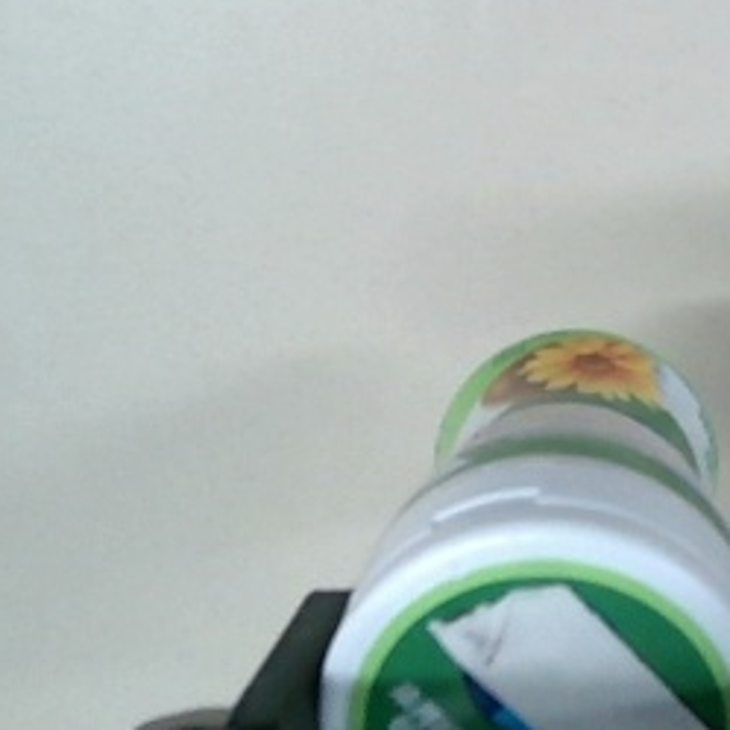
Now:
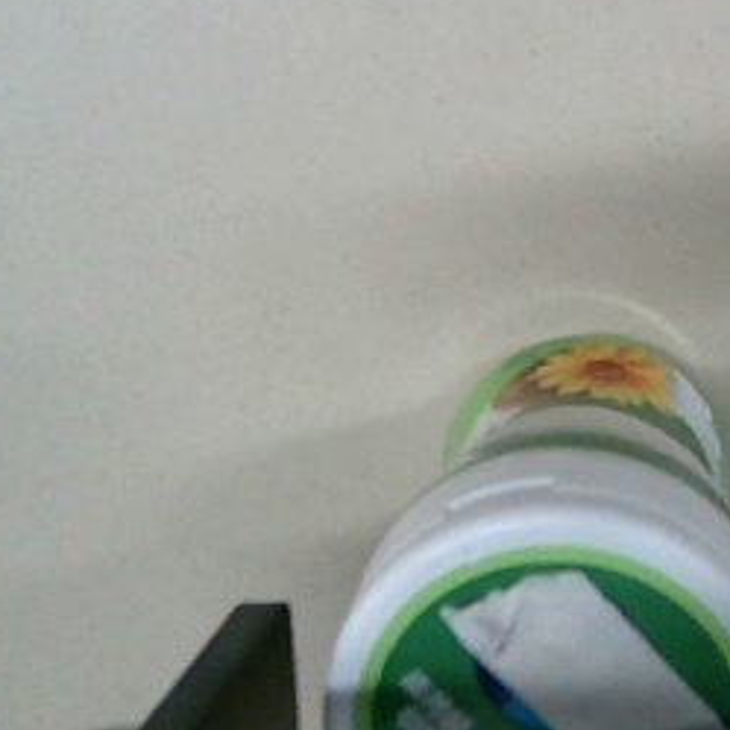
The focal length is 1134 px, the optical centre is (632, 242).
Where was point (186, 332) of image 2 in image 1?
[300, 226]
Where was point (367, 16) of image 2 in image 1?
[432, 19]
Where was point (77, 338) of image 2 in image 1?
[227, 227]
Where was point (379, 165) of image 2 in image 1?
[436, 119]
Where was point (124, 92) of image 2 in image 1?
[268, 62]
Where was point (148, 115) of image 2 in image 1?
[283, 79]
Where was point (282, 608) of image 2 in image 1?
on the gripper
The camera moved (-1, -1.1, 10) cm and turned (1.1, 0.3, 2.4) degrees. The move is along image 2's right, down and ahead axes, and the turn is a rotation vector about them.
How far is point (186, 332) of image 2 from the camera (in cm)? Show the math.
Match in image 1: (300, 226)
Lens distortion: small
Corrected for the turn = (300, 226) rotated by (-1.1, -0.3, -2.4) degrees = (294, 262)
Disparity in x = 294 - 186 = 108 px
Pixels from centre = 294 - 632 = -338 px
Depth = (focal length * move right - pixels from centre * move ahead) / disparity = (1134 * (-1) - (-338) * 10) / 108 = (-1134 - (-3380)) / 108 = 2246 / 108 = 20.8 cm
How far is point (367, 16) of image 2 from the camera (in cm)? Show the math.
Match in image 1: (432, 19)
Lens distortion: small
Corrected for the turn = (432, 19) rotated by (-1.1, -0.3, -2.4) degrees = (418, 50)
Disparity in x = 418 - 367 = 51 px
Pixels from centre = 418 - 632 = -214 px
Depth = (focal length * move right - pixels from centre * move ahead) / disparity = (1134 * (-1) - (-214) * 10) / 51 = (-1134 - (-2140)) / 51 = 1006 / 51 = 19.7 cm
